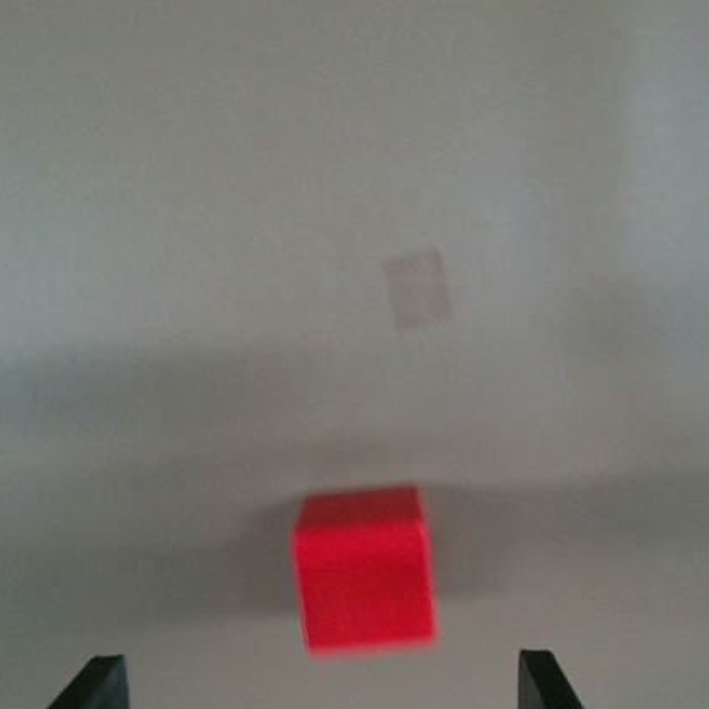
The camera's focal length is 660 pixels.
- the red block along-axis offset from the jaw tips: 76 mm.
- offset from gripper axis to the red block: Right by 9 mm / up by 1 mm.
